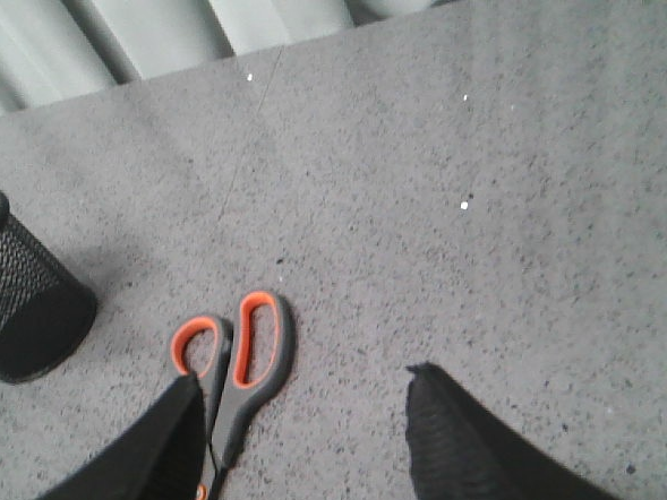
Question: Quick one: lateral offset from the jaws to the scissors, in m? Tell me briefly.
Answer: Roughly 0.039 m to the left for the scissors.

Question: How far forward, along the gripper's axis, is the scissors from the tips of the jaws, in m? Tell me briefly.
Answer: The scissors: 0.151 m.

